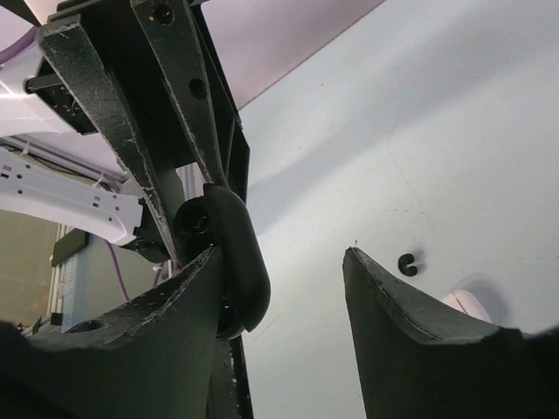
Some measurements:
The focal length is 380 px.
camera to the spot at column 290, row 96 distance pls
[A] 147 cm [B] 67 cm
[B]
does the spot at column 129, row 312 exceed 20 cm in distance from the camera
[A] No [B] Yes
[A]
70 cm — is the spot at column 540, row 231 closer than that to the camera?
[A] Yes [B] No
[A]
depth of the spot at column 362, row 244
[A] 15 cm [B] 49 cm [C] 27 cm
[B]
